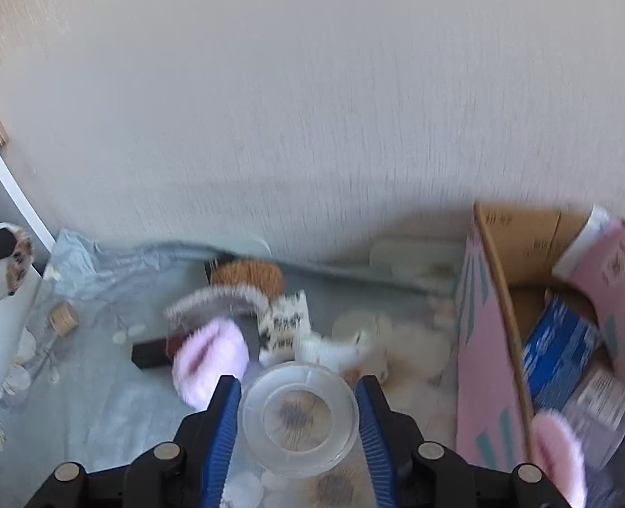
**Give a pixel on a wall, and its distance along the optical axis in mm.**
(295, 85), 224 millimeters

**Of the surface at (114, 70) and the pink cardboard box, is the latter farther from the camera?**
no

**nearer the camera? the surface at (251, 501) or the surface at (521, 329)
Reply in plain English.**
The surface at (251, 501) is nearer.

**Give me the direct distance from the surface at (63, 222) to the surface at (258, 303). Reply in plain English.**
I'd say 283 millimeters.

